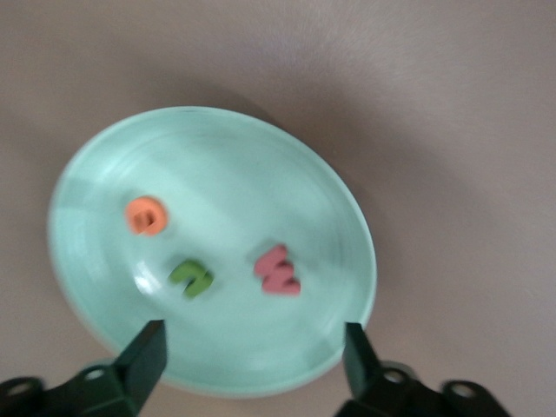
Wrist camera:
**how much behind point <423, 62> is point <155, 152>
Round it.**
approx. 3 centimetres

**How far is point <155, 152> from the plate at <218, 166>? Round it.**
approx. 4 centimetres

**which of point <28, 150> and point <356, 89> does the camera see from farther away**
point <28, 150>

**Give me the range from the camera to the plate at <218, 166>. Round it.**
approx. 20 centimetres

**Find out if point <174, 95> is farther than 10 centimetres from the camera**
yes

